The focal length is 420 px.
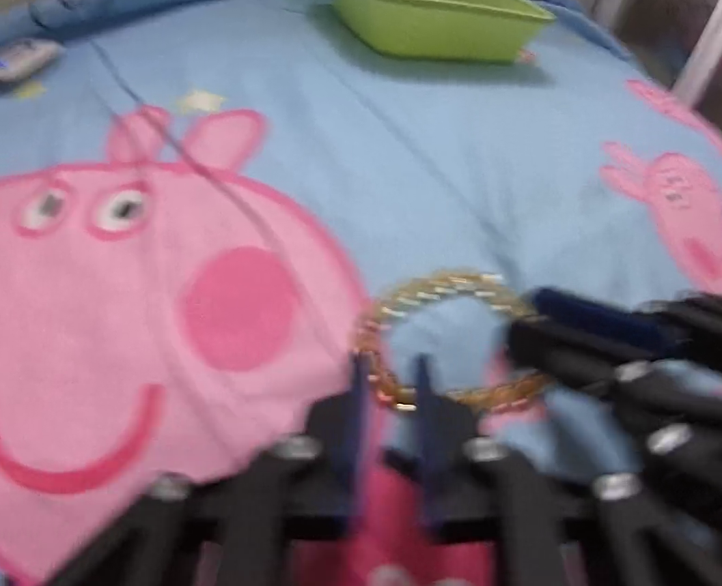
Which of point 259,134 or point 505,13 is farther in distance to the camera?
point 505,13

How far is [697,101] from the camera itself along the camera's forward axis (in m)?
0.41

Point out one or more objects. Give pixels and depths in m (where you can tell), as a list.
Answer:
- yellow bead bracelet (449, 344)
- green plastic basket (428, 13): 0.236 m

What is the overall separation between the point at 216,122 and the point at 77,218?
89 millimetres

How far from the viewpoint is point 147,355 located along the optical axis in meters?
0.12

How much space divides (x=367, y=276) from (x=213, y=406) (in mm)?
72

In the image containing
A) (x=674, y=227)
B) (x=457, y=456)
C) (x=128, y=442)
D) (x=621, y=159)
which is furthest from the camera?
(x=621, y=159)

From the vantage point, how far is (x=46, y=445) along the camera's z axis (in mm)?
100

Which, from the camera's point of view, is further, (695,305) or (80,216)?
(80,216)

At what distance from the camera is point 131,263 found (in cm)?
14.4

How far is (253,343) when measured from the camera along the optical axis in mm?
134

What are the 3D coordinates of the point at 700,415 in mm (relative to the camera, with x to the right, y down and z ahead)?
(85, 33, 78)

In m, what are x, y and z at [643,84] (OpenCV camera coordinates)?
(0.330, -0.243, 0.369)

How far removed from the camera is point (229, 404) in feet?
0.40

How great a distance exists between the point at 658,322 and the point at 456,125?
0.16 metres

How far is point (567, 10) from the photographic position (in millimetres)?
437

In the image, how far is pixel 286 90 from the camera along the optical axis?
22.5cm
